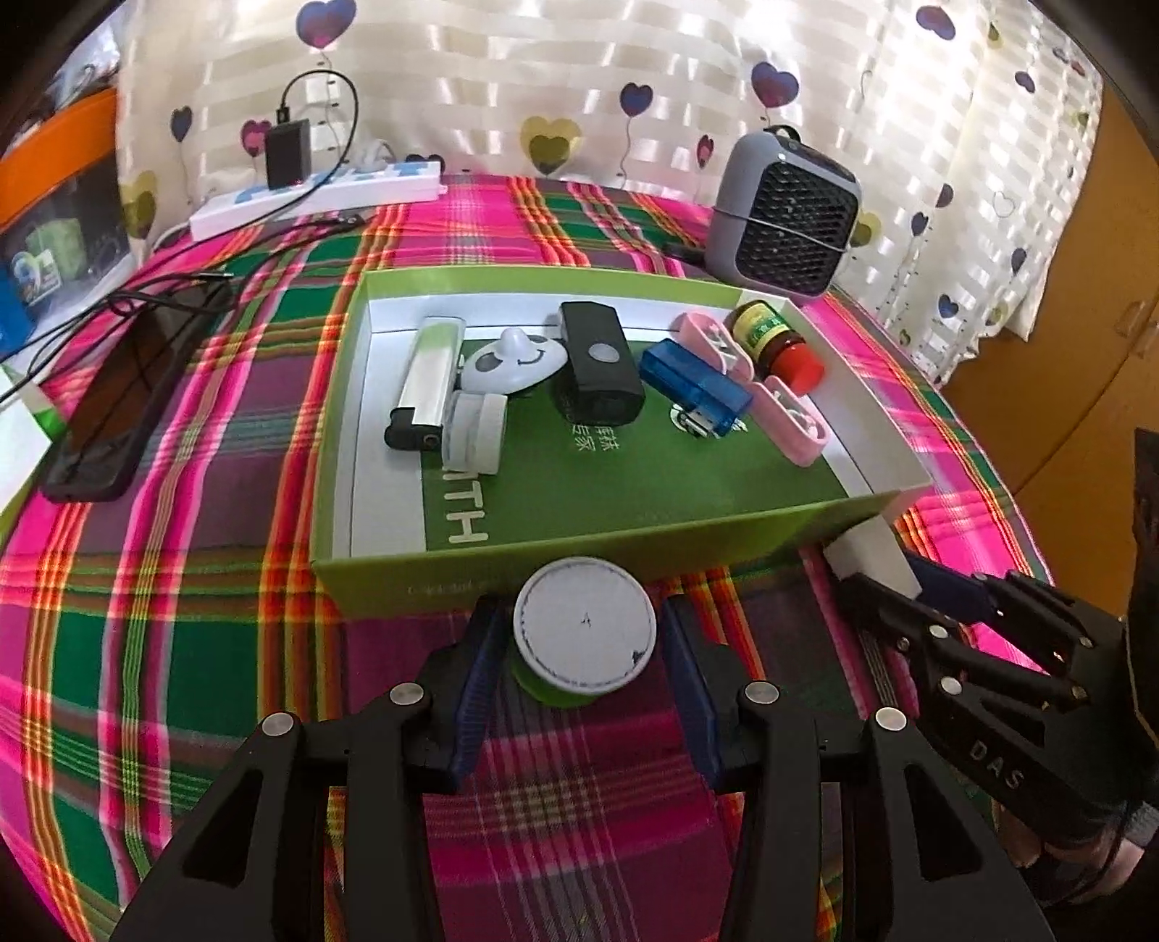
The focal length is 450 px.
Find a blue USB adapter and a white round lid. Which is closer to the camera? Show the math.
Blue USB adapter: pixel (696, 388), depth ≈ 18.9 cm
White round lid: pixel (585, 631), depth ≈ 9.9 cm
Compare the depths: 9.9 < 18.9
Answer: white round lid
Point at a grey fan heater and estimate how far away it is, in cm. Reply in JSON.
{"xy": [783, 214], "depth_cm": 24.7}
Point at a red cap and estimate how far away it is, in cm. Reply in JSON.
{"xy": [798, 367], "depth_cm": 20.6}
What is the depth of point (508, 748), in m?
0.10
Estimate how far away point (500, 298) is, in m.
0.20
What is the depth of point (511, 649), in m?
0.12
